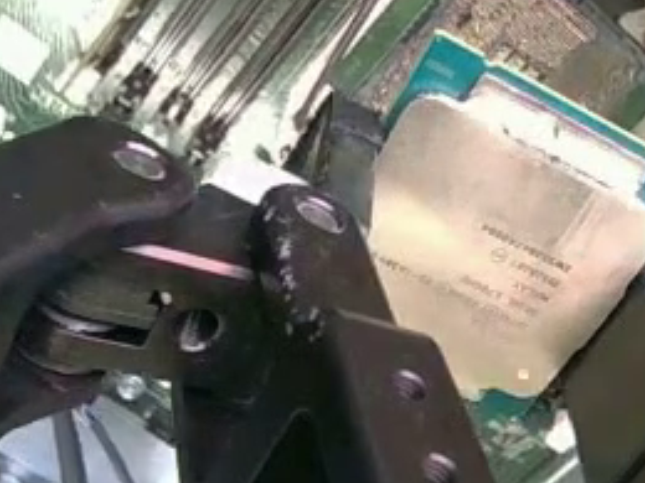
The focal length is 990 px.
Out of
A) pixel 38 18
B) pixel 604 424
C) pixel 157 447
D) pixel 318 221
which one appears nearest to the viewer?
pixel 318 221

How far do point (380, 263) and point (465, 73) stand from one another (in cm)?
3.1

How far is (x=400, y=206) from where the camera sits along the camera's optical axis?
142 mm

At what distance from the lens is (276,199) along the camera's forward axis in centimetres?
11.7

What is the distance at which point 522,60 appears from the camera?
0.770 ft

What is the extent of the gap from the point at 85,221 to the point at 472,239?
6.4cm

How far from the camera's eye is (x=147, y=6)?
23.9cm

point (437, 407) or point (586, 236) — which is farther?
point (586, 236)

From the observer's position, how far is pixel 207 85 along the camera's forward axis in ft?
0.805

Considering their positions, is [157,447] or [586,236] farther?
[157,447]

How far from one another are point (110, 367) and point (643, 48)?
0.171 meters

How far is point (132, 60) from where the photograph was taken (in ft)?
0.802

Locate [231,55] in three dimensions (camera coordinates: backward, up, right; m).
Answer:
(-0.242, 0.045, -0.021)

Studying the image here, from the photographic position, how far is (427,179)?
140 millimetres

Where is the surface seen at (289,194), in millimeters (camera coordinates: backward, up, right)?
(-118, 6, -4)

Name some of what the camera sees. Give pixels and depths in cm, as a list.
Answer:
- cpu (517, 243): 14.3 cm

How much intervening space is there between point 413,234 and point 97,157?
5.3cm

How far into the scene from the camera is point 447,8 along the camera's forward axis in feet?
0.759
